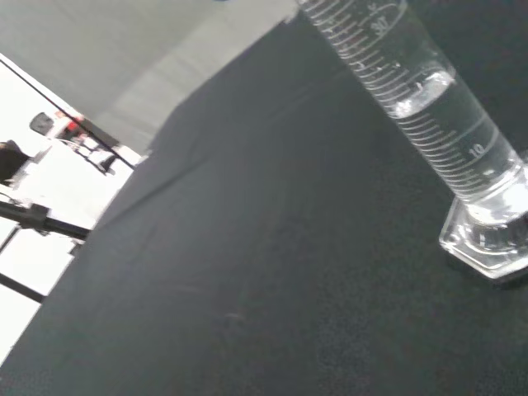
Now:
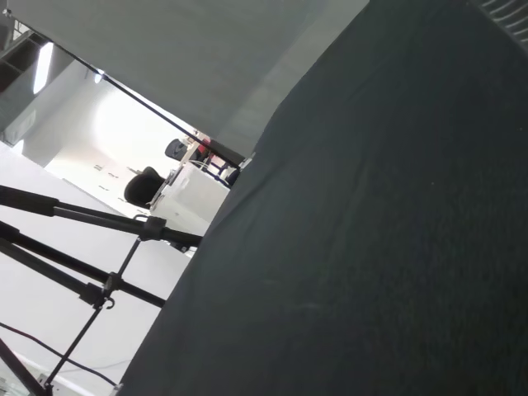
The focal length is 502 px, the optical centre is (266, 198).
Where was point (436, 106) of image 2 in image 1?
[349, 150]
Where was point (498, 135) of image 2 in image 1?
[404, 189]
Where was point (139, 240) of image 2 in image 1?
[19, 228]
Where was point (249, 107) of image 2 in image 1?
[135, 93]
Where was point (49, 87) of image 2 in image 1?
out of view
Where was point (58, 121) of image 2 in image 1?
out of view
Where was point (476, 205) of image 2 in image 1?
[387, 246]
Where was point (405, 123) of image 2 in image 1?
[320, 158]
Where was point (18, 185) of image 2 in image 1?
out of view
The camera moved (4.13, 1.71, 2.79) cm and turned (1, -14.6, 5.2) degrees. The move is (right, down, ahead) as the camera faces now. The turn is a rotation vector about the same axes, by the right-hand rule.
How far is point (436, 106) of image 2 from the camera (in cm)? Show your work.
Same point in image 1: (349, 150)
Lens distortion: small
With the camera's turn undone = (349, 150) rotated by (-1, 14.6, -5.2) degrees = (484, 141)
Shift in x = 484 - 436 = 48 px
Pixels from centre = 484 - 266 = 218 px
Depth = (focal length · move right - pixels from centre · move ahead) / shift = (502 · 4.13 - 218 · 2.79) / 48 = (2073.26 - 608.22) / 48 = 1465.04 / 48 = 30.5 cm
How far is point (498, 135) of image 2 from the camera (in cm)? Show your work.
Same point in image 1: (404, 189)
Lens distortion: small
With the camera's turn undone = (404, 189) rotated by (-1, 14.6, -5.2) degrees = (554, 177)
Shift in x = 554 - 498 = 56 px
Pixels from centre = 554 - 266 = 288 px
Depth = (focal length · move right - pixels from centre · move ahead) / shift = (502 · 4.13 - 288 · 2.79) / 56 = (2073.26 - 803.52) / 56 = 1269.74 / 56 = 22.7 cm
